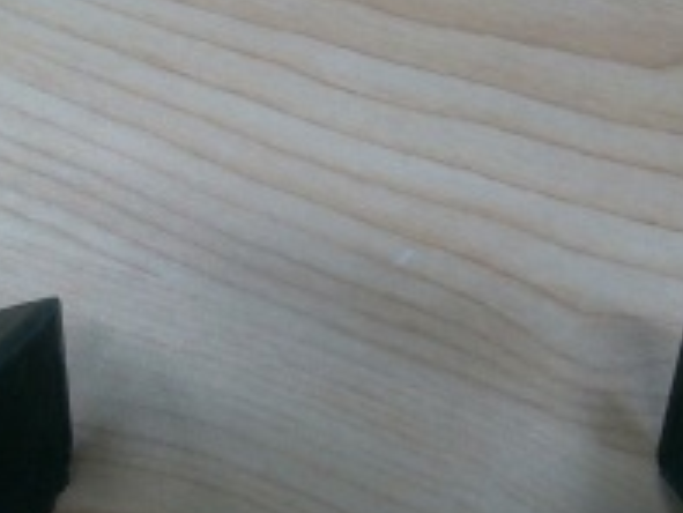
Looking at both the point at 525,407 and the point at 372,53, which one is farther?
the point at 372,53

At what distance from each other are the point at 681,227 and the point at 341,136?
0.057m

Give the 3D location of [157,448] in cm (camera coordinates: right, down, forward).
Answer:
(-2.5, 2.7, 10.1)

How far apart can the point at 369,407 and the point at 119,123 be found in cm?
6.6

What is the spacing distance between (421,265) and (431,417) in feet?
0.081

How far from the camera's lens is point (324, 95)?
0.442 feet

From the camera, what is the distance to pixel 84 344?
0.354ft

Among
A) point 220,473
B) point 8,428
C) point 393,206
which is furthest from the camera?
point 393,206

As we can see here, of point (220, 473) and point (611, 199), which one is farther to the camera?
point (611, 199)

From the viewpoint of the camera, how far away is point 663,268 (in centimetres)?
12.0

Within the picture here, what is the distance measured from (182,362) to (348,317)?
2.5 cm

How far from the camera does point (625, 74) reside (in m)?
0.141

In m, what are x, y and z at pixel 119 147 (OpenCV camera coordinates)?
(-0.038, -0.018, 0.127)

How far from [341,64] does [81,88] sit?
0.047 m

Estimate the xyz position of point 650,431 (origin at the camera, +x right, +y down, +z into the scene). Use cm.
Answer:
(4.3, 2.5, 10.7)

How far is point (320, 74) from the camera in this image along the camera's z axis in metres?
0.137

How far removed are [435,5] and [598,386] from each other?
0.079m

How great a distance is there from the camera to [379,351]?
0.110 meters

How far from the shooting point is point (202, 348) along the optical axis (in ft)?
0.358

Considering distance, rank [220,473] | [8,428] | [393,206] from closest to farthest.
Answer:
[8,428], [220,473], [393,206]

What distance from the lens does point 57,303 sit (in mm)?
88

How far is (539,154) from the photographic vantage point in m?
0.130

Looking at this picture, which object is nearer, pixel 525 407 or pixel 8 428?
pixel 8 428
